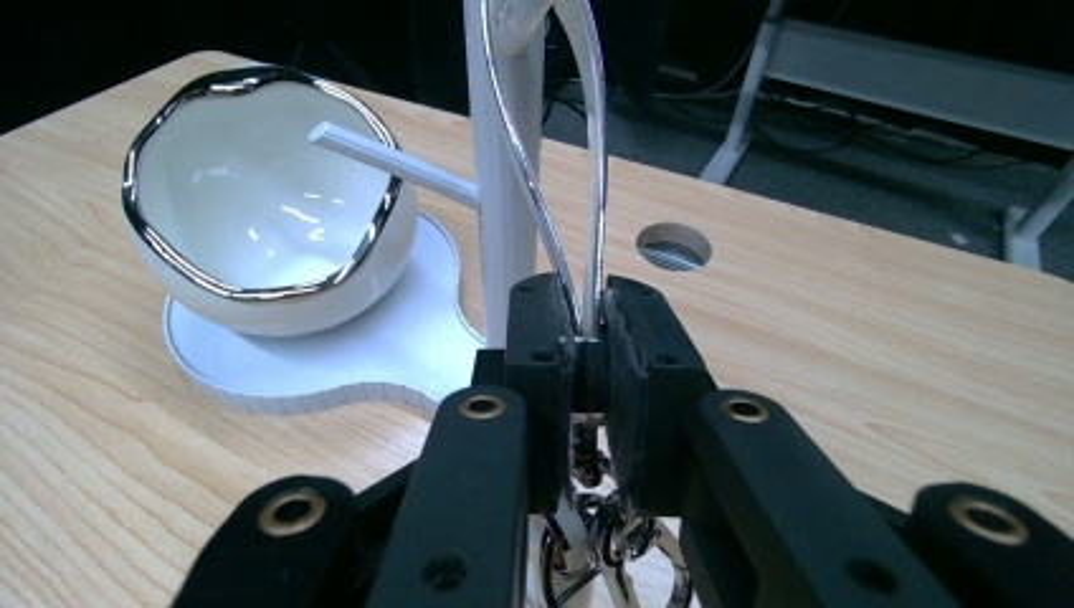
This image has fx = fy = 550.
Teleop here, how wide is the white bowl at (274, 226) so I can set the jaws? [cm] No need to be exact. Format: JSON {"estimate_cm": 13}
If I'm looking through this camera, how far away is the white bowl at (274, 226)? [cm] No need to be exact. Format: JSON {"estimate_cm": 32}
